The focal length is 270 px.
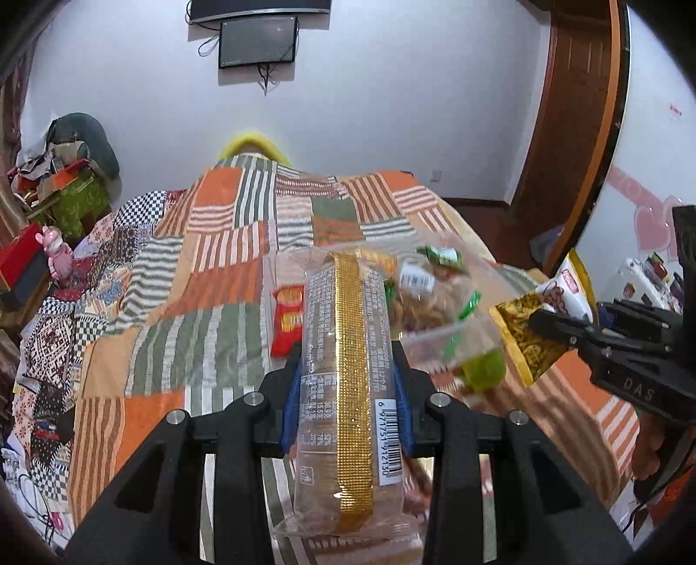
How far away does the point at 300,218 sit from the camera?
576mm

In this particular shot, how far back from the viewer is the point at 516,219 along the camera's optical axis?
1.987 metres

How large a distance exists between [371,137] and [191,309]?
1.522 meters

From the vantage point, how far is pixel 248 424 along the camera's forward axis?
6.5 centimetres

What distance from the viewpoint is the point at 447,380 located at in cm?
25.3

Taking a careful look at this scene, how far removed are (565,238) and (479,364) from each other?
1.256 meters

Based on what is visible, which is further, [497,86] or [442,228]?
[497,86]

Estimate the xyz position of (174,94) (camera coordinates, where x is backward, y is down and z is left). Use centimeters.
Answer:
(-93.8, -101.1, 94.8)

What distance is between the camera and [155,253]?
465 mm

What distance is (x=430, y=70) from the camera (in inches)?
48.21

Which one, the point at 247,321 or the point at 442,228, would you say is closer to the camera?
the point at 247,321

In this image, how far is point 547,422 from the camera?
0.195m

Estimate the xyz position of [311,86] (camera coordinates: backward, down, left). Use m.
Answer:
(-1.173, -1.074, 0.214)

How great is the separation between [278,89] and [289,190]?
0.912m

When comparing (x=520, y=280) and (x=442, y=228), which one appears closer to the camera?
(x=520, y=280)

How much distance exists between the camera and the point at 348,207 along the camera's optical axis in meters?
0.655

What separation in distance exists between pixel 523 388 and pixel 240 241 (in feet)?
1.824
